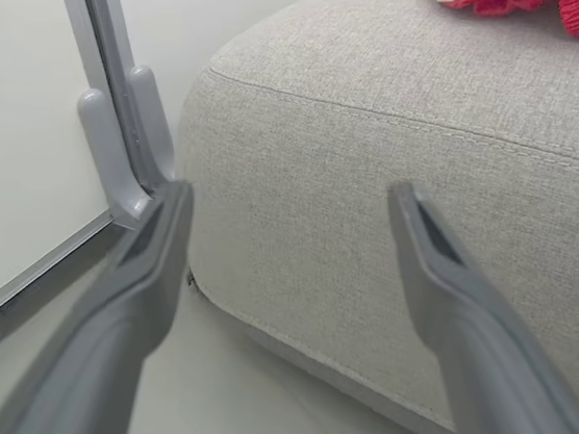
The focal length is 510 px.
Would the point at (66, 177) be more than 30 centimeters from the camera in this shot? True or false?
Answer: True.
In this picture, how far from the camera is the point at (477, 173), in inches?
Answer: I'd estimate 10.7 inches.
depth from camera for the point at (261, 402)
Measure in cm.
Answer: The camera is 54.6 centimeters from the point at (261, 402).
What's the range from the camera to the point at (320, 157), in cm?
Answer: The depth is 32.8 centimeters.
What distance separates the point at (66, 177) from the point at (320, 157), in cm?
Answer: That's roughly 40.8 centimeters.
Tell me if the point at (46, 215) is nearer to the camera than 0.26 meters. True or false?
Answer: False.
